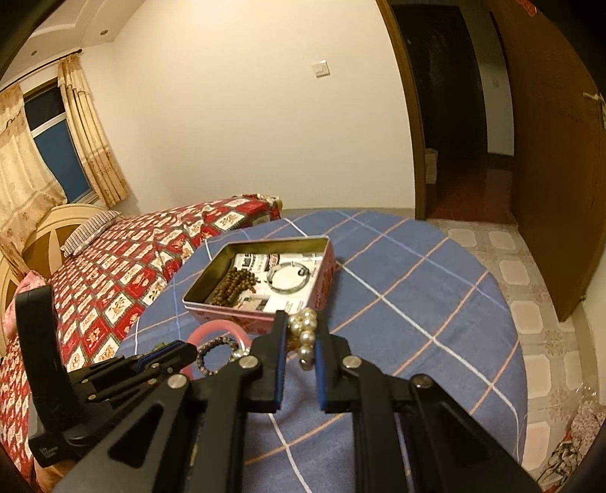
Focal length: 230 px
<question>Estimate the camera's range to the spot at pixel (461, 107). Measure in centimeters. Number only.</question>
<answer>169.6</answer>
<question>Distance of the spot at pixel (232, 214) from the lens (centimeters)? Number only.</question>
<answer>65.5</answer>
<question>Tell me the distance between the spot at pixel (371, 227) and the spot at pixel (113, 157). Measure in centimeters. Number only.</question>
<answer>248.7</answer>
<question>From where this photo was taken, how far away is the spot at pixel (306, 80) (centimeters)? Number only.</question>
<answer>107.4</answer>
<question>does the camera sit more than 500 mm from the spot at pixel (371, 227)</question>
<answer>No.</answer>
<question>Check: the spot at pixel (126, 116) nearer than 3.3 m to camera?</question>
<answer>Yes.</answer>
